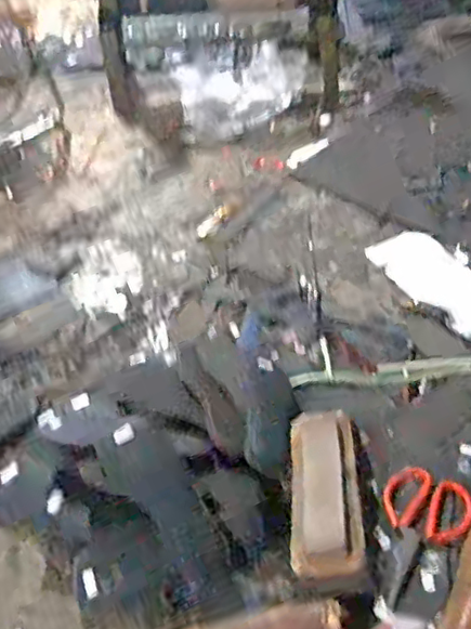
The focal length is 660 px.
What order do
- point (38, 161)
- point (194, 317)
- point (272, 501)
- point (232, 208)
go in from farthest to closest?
point (38, 161) > point (232, 208) > point (194, 317) > point (272, 501)

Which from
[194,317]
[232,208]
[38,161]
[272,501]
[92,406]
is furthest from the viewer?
[38,161]

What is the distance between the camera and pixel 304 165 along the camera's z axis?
4.868 ft

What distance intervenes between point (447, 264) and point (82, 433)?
0.700 meters

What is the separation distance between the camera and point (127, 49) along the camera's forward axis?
6.397ft

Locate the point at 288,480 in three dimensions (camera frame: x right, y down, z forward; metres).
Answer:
(0.072, 0.217, 0.872)

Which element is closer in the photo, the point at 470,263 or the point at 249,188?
the point at 470,263

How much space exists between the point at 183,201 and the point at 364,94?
2.377ft

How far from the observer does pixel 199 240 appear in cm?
135.2

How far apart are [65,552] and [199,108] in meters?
1.222

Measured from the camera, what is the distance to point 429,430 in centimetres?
96.3

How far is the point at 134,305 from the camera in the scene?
123.9 cm

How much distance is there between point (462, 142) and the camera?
58.71 inches

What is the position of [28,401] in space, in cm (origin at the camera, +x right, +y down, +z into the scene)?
(-32.7, 13.6, 110.3)

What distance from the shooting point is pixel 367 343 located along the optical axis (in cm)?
111.2

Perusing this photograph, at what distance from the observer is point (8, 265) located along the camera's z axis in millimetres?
1390

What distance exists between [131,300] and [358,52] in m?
1.151

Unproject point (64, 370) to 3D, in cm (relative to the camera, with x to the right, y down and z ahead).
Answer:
(-28.4, 9.2, 114.8)

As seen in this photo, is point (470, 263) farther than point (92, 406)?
Yes

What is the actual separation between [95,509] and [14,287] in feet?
1.980

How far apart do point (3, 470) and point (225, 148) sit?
933 millimetres

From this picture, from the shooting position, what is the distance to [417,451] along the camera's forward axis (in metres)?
0.935

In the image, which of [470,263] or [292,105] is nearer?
[470,263]
